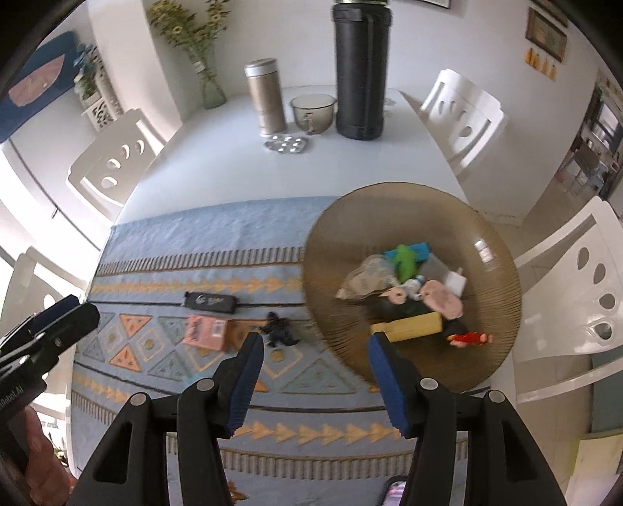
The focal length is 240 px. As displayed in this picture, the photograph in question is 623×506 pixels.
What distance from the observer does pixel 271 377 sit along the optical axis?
0.259 meters

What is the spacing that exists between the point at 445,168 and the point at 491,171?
91.0 centimetres

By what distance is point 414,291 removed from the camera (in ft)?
0.874

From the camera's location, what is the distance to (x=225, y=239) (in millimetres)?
356

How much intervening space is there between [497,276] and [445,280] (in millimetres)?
77

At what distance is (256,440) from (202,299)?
0.633 ft

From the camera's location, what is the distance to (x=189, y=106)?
0.631 m

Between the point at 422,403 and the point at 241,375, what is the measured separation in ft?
0.219

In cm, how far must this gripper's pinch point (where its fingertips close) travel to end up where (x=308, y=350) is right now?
15.2

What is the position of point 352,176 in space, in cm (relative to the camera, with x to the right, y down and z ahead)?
(7.0, -18.4, 41.2)

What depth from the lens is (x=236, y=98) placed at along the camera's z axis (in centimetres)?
69.3

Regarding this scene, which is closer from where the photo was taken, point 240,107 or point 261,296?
point 261,296

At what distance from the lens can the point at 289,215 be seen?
36.9cm

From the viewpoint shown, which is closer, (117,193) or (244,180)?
(244,180)

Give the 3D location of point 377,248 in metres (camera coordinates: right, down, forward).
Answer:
(0.086, -0.039, 0.322)

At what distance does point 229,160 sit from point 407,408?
550 mm

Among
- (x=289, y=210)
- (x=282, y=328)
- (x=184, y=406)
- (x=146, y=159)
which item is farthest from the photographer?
(x=146, y=159)

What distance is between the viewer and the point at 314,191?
1.304ft

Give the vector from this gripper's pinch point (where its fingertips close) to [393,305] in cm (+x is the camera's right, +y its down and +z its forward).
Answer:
(8.5, -0.5, 12.3)

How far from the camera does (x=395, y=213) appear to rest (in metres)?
0.311

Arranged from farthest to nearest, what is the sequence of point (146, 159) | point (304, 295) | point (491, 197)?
point (491, 197) > point (146, 159) > point (304, 295)

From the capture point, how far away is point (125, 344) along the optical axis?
282 mm

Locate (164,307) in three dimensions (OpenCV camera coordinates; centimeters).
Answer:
(-22.5, 4.7, 30.9)

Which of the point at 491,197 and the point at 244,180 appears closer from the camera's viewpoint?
the point at 244,180

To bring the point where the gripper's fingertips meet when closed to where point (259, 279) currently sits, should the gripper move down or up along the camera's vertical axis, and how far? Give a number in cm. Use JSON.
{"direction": "up", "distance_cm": 3.3}

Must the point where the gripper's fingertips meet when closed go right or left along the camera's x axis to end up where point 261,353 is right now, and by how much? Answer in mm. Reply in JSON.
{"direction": "left", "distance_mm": 27}

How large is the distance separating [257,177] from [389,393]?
0.442m
